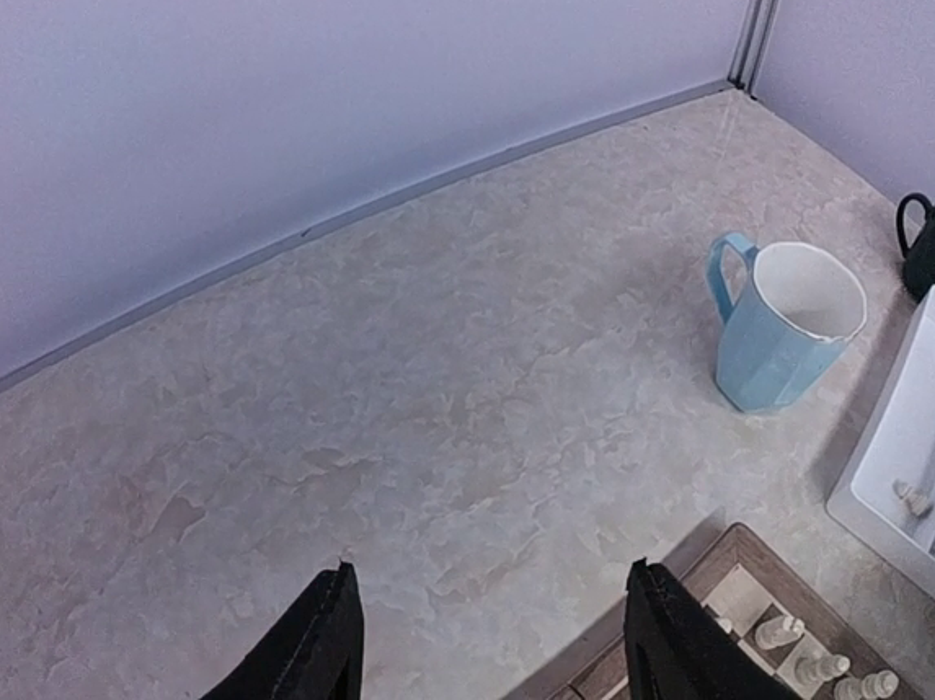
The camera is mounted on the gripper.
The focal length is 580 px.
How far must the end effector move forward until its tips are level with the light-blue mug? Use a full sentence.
The axial distance from the jaws to the light-blue mug is 21.8 centimeters.
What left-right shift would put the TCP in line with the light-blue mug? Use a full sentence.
The side-to-side move that centers the gripper on the light-blue mug is 17.7 centimeters to the right.
